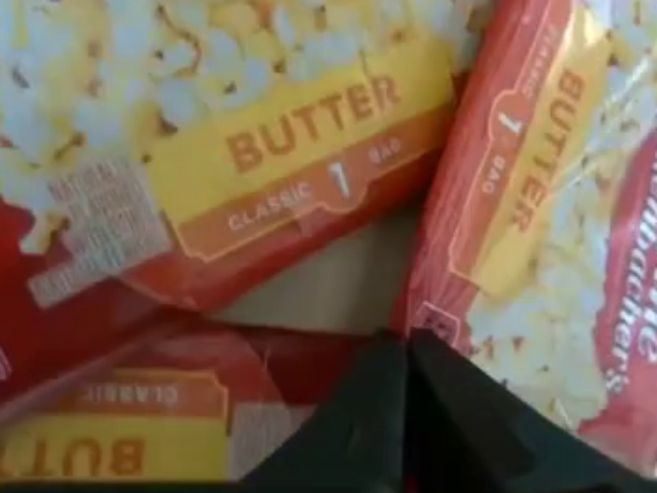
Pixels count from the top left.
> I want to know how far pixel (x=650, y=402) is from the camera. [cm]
14.6 cm
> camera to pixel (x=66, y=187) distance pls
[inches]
3.7 in
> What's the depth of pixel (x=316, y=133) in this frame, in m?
0.110 m
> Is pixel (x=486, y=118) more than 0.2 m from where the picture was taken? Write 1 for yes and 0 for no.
0
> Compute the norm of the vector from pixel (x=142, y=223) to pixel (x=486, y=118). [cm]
6.7 cm
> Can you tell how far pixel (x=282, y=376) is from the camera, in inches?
4.5 in
